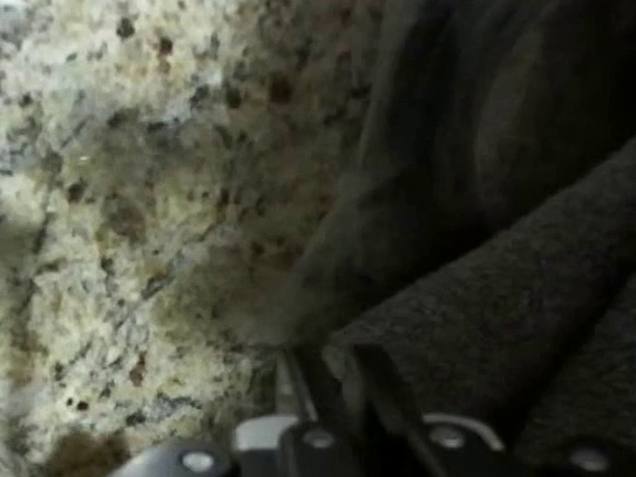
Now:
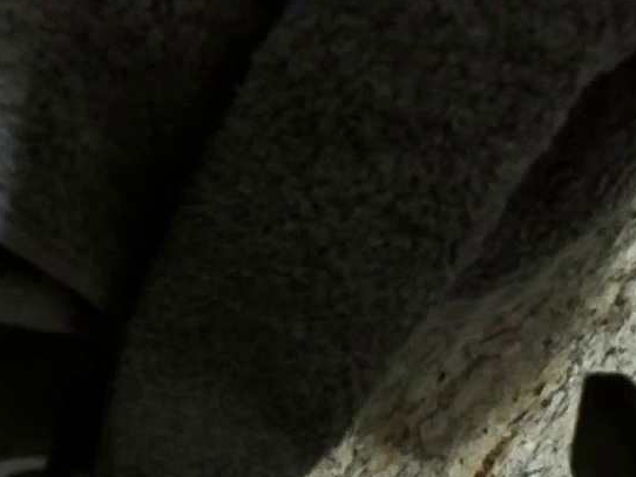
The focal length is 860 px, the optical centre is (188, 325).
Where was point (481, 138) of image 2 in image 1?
out of view
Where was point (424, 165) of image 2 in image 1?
out of view
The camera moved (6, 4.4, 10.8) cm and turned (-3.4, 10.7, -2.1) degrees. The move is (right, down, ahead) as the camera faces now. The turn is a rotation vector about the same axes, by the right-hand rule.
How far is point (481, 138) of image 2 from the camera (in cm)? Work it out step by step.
In image 1: out of view, so can't triangulate
Estimated depth ≈ 16.9 cm
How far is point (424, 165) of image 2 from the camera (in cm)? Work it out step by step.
In image 1: out of view, so can't triangulate
Estimated depth ≈ 17.3 cm
